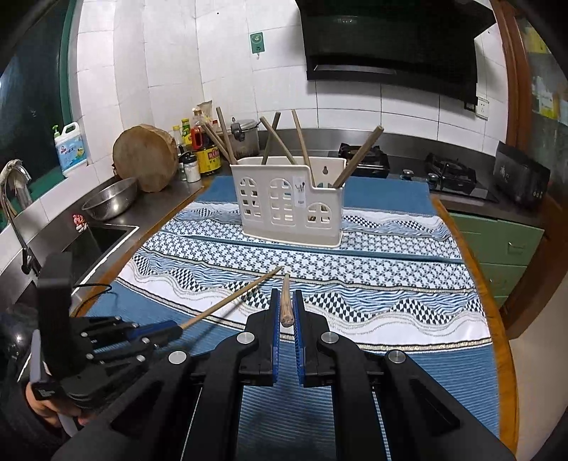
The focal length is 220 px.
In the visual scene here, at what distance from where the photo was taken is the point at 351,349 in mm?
72

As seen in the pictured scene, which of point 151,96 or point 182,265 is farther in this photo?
point 151,96

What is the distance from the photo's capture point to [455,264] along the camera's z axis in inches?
11.90

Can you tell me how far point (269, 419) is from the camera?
0.556ft

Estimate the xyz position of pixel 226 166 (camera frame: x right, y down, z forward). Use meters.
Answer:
(-0.260, -0.345, 0.944)

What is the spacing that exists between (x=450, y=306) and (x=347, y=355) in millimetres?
290

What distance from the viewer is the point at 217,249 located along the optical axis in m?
0.411

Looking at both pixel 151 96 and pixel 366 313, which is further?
pixel 151 96

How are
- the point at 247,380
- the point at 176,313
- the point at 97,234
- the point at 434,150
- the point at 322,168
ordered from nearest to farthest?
the point at 247,380 < the point at 176,313 < the point at 322,168 < the point at 97,234 < the point at 434,150

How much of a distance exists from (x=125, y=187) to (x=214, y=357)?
1.039 metres

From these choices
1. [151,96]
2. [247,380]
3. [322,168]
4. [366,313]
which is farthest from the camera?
[151,96]

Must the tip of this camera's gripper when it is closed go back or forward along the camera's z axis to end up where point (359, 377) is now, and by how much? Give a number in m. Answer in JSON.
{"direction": "back", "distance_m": 0.072}

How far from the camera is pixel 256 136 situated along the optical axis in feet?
3.306

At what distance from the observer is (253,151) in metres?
1.024

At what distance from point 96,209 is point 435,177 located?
4.168ft

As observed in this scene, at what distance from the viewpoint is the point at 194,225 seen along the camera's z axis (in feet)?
1.570

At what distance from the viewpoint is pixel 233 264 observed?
0.373 meters

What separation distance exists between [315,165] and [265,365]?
0.346 metres

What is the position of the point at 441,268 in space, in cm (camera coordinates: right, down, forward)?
(27.6, 4.8, 30.6)

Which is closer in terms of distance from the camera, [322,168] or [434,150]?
[322,168]

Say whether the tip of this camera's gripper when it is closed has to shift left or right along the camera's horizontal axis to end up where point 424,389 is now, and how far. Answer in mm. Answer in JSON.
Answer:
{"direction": "right", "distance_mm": 44}

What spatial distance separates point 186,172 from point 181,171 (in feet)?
0.215

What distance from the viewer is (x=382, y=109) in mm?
870

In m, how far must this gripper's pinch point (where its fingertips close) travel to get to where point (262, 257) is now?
0.254

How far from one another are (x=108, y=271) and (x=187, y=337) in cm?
30.8

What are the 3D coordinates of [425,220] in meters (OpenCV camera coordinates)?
(0.323, -0.049, 0.422)

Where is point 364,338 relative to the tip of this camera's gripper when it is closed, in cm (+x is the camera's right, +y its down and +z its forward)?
(9.9, 8.3, 10.8)
